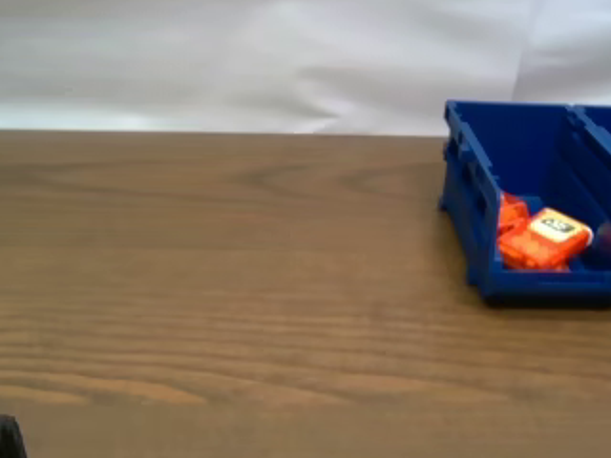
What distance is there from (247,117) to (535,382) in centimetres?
38.6

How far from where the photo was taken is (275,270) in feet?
1.399

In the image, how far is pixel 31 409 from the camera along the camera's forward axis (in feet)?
1.039

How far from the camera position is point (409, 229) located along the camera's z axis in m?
0.475

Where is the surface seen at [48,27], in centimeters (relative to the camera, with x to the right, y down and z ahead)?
(-23.5, -18.5, 56.7)

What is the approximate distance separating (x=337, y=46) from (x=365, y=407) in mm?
365

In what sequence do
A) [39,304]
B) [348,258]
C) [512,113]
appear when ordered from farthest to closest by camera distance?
1. [512,113]
2. [348,258]
3. [39,304]

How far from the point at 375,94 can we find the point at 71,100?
296 mm

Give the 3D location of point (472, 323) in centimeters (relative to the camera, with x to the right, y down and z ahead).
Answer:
(10.3, 5.9, 38.2)

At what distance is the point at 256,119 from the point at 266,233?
190 mm

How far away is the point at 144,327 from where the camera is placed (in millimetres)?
372

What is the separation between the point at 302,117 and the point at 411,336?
309 millimetres

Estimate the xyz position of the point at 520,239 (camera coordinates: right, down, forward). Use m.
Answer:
(0.141, 0.007, 0.406)

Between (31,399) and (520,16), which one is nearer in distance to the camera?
(31,399)

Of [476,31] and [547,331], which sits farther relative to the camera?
[476,31]

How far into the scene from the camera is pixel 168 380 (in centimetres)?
33.6

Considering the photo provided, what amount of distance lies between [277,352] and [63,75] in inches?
15.18

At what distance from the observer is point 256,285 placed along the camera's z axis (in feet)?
1.347

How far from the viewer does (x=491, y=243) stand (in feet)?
1.216

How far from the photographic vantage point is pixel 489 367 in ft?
1.145

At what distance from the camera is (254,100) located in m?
0.605

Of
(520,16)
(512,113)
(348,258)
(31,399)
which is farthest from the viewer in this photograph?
(520,16)

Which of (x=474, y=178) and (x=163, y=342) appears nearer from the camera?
(x=163, y=342)
